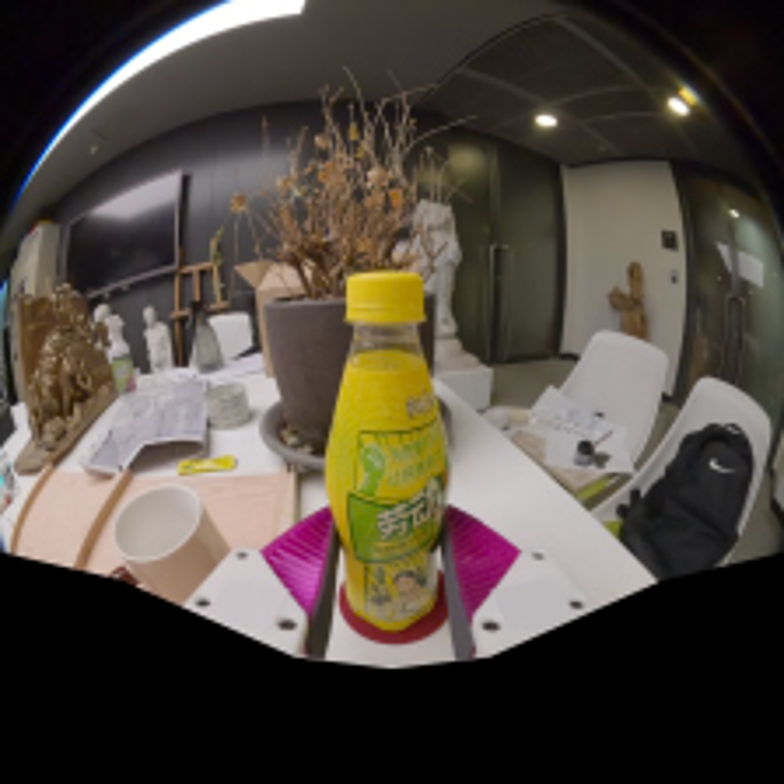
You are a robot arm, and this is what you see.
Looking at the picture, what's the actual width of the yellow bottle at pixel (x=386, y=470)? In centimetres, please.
~5.0 cm
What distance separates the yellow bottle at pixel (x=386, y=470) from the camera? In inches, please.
~4.7 in
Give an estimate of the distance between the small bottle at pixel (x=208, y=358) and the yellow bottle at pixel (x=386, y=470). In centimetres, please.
~83.6 cm
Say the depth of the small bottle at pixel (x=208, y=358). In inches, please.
~29.9 in
